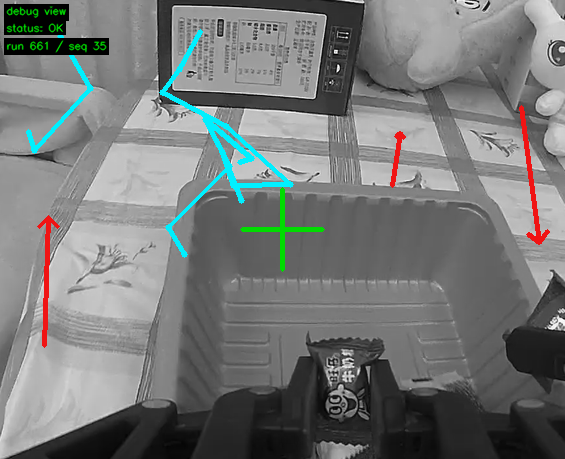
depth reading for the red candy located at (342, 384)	14.3 cm
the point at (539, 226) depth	40.1 cm
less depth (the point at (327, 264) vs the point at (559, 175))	the point at (327, 264)
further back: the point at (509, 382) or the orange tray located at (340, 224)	the orange tray located at (340, 224)
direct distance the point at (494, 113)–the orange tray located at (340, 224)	35.3 cm
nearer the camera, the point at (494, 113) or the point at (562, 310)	the point at (562, 310)
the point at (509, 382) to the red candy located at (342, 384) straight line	16.6 cm
